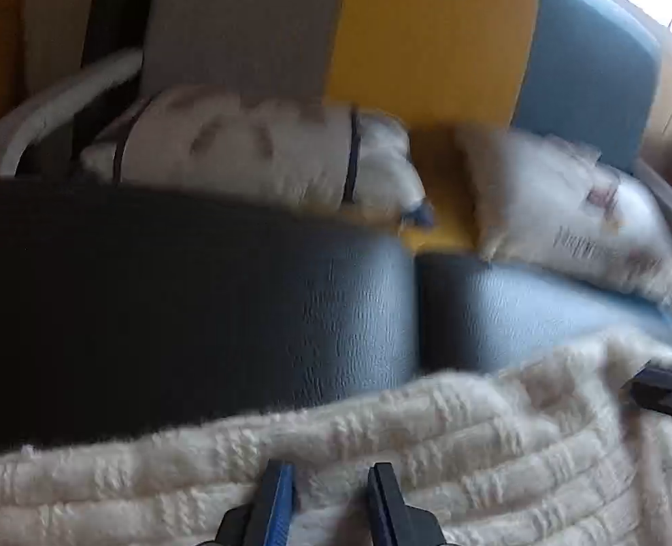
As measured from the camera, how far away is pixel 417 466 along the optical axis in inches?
4.69

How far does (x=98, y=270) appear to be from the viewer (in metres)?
0.187

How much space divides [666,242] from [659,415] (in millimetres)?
802

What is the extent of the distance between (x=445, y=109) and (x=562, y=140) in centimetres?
27.7

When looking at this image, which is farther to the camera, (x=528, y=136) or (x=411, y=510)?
(x=528, y=136)

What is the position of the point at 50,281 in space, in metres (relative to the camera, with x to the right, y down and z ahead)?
(-0.142, -0.003, 0.175)

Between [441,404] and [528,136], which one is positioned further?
[528,136]

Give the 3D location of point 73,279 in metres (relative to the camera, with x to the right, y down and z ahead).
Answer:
(-0.130, -0.003, 0.179)

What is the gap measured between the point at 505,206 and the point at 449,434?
23.16 inches

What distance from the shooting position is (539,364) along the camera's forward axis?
16.5cm

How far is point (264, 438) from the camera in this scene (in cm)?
11.5

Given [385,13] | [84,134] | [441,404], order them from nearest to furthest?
[441,404], [84,134], [385,13]

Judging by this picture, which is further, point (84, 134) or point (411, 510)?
point (84, 134)

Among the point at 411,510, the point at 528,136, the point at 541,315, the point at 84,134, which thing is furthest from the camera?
the point at 528,136

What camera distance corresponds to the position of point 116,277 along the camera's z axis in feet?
0.610

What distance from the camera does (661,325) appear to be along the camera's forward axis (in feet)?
2.155

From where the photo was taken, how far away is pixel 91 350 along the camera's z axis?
0.492 feet

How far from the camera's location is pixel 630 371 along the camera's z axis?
170 millimetres

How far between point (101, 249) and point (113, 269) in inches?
0.86

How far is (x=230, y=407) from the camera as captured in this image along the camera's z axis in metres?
0.143

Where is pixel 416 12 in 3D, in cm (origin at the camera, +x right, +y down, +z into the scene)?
(15.3, -51.6, 68.9)

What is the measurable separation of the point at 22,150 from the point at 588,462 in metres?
0.597

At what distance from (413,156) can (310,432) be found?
0.784m
